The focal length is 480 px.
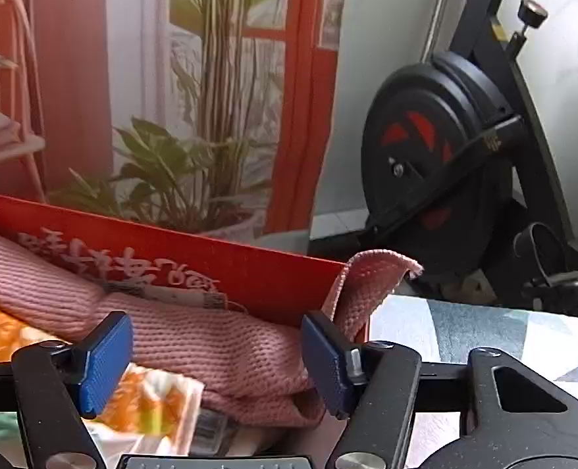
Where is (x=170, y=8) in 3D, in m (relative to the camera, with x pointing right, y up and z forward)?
(-0.169, 0.335, 0.659)

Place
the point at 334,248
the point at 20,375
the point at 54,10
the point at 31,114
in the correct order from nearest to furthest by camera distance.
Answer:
the point at 20,375 < the point at 54,10 < the point at 31,114 < the point at 334,248

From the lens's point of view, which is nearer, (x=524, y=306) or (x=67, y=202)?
(x=524, y=306)

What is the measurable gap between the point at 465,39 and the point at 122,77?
64.2 centimetres

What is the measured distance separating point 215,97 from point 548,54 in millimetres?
784

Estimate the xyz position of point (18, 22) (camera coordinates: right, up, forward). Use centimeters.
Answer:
(-38.1, 30.5, 58.0)

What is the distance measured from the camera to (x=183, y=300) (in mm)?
287

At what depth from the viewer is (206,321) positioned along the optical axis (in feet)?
0.898

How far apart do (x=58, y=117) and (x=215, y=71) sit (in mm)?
262

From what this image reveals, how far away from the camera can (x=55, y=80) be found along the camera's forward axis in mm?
657

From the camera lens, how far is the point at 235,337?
0.263 m

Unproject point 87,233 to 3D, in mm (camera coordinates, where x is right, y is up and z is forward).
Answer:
(-119, 0, 275)

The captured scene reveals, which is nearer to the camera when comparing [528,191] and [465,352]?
[465,352]

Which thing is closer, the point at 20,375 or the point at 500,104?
the point at 20,375

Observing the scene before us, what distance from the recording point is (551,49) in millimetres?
965

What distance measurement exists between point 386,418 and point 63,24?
0.717 metres

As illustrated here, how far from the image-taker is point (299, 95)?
2.716 ft

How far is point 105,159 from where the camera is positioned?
0.763 m

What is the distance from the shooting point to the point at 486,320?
438 mm

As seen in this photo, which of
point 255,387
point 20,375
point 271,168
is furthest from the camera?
point 271,168

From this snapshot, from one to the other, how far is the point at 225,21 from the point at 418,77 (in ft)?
1.561

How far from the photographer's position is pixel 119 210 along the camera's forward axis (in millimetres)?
822

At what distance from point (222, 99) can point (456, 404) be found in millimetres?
749
